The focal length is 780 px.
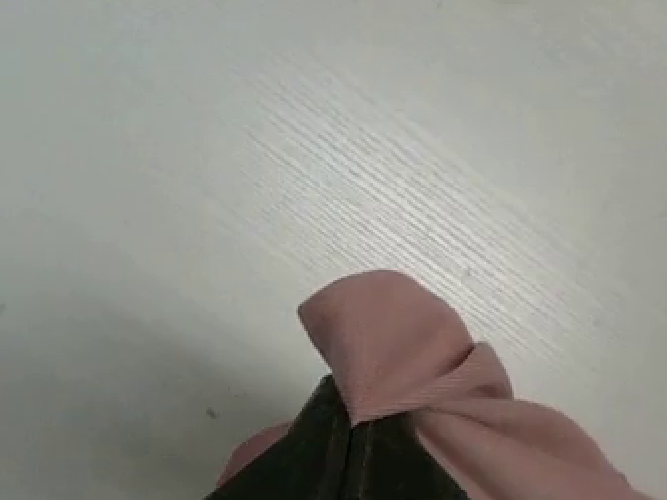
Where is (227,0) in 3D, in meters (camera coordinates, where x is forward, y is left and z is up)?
(0.410, 0.053, 0.126)

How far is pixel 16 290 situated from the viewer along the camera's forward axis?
0.394 m

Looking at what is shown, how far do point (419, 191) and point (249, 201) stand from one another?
89 mm

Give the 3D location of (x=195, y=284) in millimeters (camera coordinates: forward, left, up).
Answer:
(401, 69, -18)

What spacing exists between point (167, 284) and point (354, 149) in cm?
11.8

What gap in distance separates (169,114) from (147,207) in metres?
0.048

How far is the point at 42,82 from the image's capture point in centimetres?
40.0

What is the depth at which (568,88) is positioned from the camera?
42.4cm

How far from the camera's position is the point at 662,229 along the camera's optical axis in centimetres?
42.4

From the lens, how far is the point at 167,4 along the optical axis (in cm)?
40.7

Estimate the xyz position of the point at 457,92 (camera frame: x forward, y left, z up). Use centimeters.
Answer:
(41.8, -6.7, 8.3)

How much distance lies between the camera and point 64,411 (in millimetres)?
393

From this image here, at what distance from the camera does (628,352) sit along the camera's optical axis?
0.418 m

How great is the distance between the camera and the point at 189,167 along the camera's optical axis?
40.4 centimetres

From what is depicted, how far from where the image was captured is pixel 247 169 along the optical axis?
0.406 metres

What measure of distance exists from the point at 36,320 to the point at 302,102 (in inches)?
6.79

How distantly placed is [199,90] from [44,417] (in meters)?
0.181

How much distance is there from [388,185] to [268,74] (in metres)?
0.083
